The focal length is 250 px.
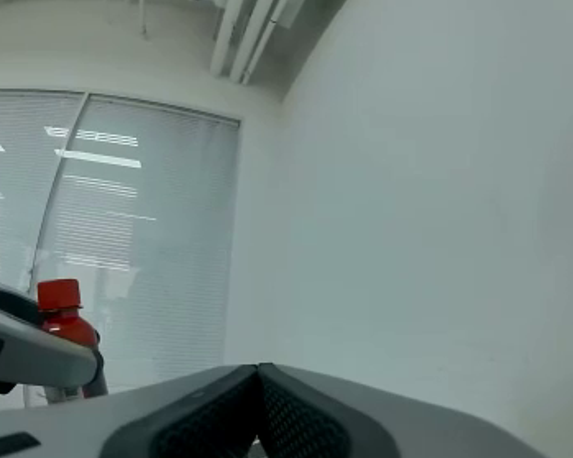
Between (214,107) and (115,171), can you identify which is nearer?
(115,171)

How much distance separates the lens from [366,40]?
925 mm

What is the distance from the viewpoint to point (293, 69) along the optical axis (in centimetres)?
178.4

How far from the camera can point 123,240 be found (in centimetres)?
116.9

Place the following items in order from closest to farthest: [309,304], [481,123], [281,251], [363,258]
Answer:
1. [481,123]
2. [363,258]
3. [309,304]
4. [281,251]

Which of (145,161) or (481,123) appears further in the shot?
(145,161)

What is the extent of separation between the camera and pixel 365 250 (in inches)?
31.65

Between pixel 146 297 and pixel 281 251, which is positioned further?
pixel 281 251

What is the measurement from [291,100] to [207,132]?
63.3cm

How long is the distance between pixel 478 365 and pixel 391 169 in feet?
1.885

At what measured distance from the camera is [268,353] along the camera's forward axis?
51.40 inches

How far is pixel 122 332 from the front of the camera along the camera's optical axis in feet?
3.408

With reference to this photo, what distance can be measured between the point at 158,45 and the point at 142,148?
1001mm

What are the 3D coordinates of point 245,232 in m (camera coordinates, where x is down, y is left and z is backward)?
(0.019, 0.243, -1.466)

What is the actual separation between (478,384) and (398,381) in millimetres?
216

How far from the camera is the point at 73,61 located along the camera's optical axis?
1268mm

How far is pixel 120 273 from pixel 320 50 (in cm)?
172.2

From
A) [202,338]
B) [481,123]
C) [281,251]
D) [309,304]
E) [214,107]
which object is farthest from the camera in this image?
[214,107]

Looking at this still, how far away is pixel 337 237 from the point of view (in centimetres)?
95.7

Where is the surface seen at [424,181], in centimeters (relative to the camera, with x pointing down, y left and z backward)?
(-12.9, -36.8, -62.6)

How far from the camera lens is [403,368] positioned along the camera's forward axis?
1.846ft

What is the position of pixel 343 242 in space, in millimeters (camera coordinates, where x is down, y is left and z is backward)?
(48, -213, -917)

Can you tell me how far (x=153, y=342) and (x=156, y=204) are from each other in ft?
2.472
